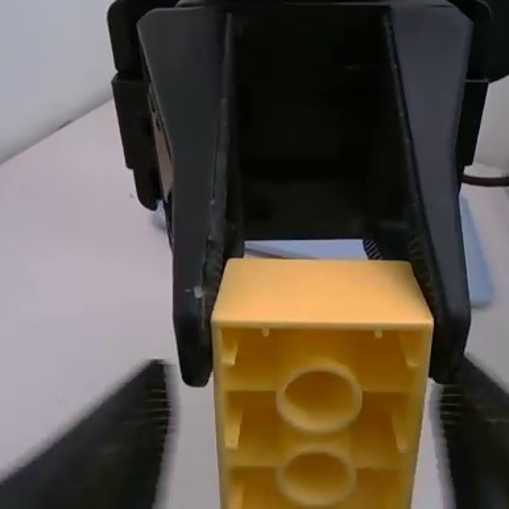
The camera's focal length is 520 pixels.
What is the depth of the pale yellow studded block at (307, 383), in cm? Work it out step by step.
Real size ≈ 3.2 cm
Edge pixels: (215, 383), (425, 383)
Apparent size = 425 − 215 = 210 px
Distance from the camera = focal length × real size ÷ apparent size = 520 × 3.2 ÷ 210 = 7.9 cm
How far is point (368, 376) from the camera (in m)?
0.079
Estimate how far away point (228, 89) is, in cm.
10.1
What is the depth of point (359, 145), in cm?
14.4
